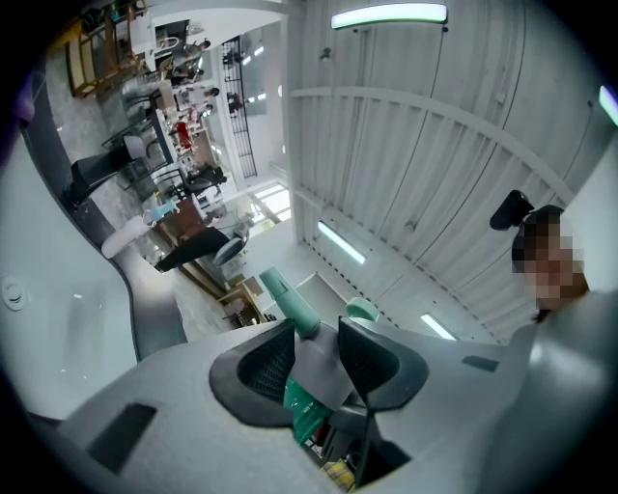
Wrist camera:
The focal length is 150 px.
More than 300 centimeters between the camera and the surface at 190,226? no
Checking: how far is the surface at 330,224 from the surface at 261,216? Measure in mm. 3266 millimeters
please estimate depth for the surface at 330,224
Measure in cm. 328.9 centimeters
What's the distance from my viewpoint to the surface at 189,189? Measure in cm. 199.0 centimeters
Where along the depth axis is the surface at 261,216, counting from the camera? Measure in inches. 212.5 inches
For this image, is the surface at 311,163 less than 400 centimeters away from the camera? yes
